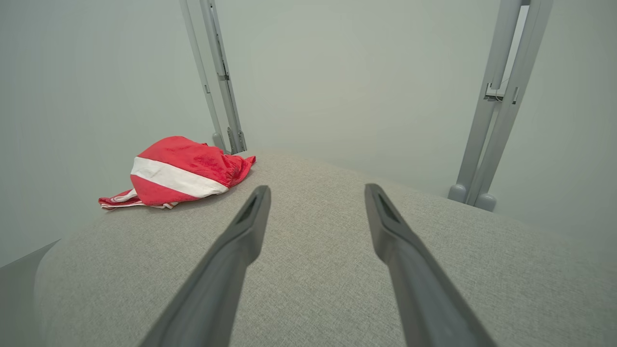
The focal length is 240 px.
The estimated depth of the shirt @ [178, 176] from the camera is 411 mm.
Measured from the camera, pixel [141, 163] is 454 mm away.
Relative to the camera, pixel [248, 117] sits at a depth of 1115 mm.
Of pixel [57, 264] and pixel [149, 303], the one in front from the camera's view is pixel [149, 303].
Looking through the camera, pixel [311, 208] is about 373 mm away.
